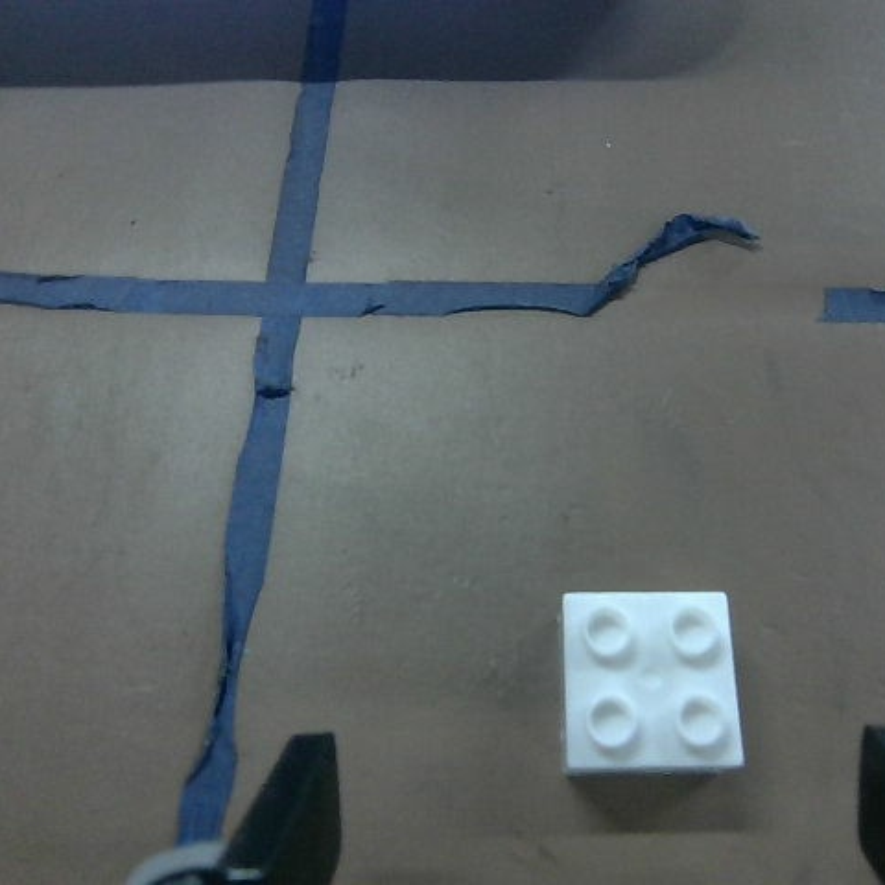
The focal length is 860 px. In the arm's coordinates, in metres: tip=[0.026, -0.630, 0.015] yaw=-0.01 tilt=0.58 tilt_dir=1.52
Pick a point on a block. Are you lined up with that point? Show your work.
Block: at (651, 708)
Going straight down, the gripper lands at: (594, 751)
Error right in the picture ≈ 0.010 m
Error up in the picture ≈ 0.006 m
Picture right, in the arm's axes = (cos(yaw), sin(yaw)) = (cos(-0.01), sin(-0.01)) = (1.000, -0.010)
Picture up, in the arm's axes = (-sin(yaw), cos(yaw)) = (0.010, 1.000)
Move = error right * picture right + error up * picture up = 0.010 * (1.000, -0.010) + 0.006 * (0.010, 1.000) = (0.010, 0.006) m
Target = tip + move = (0.026, -0.630) + (0.010, 0.006) = (0.036, -0.624) m
Length of the move = sqrt(0.010^2 + 0.006^2) = 0.012 m
Lined up (within 0.02 m)? 0.012 < 0.02, so yes
